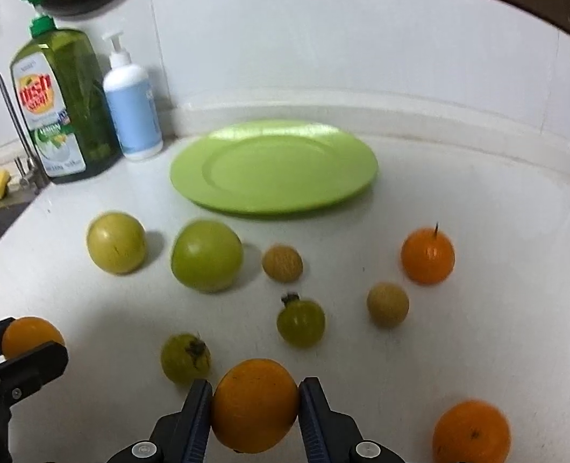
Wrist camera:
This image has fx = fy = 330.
> Need the farther of the green plate at (275, 168) and the yellow apple at (117, 250) from the camera.
The green plate
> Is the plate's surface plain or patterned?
The plate's surface is plain.
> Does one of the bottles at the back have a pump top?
Yes, one does.
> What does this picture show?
Green, orange and brown round fruit-like items are spread over a white counter with a green plate and two bottles behind them, while a black gripper is at an orange one in front.
